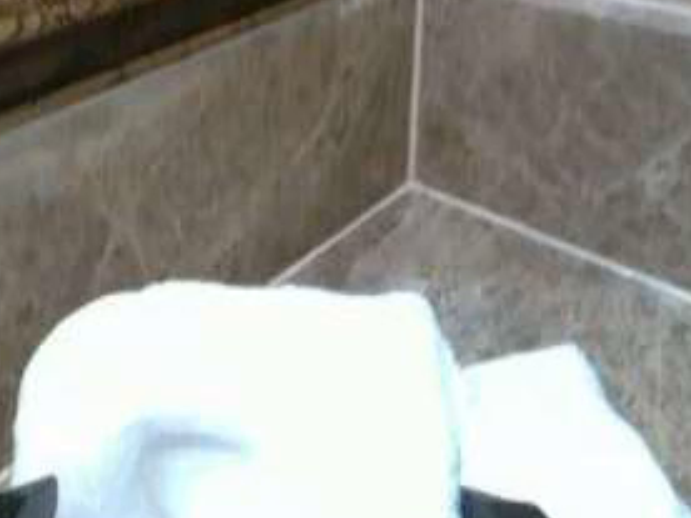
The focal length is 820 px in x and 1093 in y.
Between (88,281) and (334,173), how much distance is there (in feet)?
0.627

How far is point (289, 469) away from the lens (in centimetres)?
22.6

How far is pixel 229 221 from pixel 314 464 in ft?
0.798

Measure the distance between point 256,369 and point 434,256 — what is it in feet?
1.001

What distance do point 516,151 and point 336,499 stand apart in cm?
36.2

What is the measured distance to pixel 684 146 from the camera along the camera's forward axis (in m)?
0.491

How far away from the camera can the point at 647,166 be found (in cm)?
50.5

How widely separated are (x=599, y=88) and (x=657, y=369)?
13.0cm

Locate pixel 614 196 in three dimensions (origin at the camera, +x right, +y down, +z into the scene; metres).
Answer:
(0.157, -0.029, 0.520)

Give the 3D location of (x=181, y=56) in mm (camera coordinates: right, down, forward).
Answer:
(-83, -77, 401)

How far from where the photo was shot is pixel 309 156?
1.639ft

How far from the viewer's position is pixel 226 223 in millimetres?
453

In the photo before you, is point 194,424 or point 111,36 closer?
point 194,424

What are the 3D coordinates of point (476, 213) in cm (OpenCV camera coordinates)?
(8.5, -2.4, 57.4)

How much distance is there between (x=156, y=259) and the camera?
0.414 m

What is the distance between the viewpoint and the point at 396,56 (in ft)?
1.820

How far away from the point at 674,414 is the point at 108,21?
0.310 metres

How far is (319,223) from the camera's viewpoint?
20.65 inches

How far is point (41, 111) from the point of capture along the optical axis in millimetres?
340
